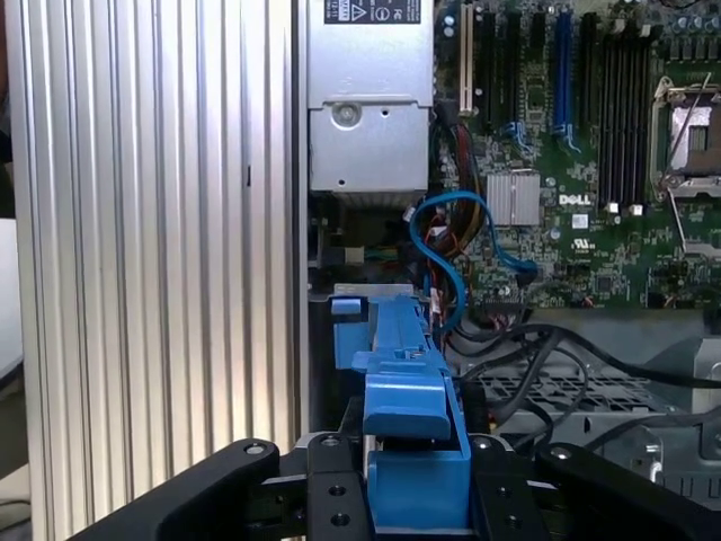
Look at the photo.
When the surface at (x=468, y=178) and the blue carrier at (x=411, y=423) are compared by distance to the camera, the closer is the blue carrier at (x=411, y=423).
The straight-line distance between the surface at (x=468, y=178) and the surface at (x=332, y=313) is 14 cm.
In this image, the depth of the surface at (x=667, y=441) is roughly 31 cm.
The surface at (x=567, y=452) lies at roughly 11 cm from the camera.
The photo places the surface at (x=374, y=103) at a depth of 23 cm.
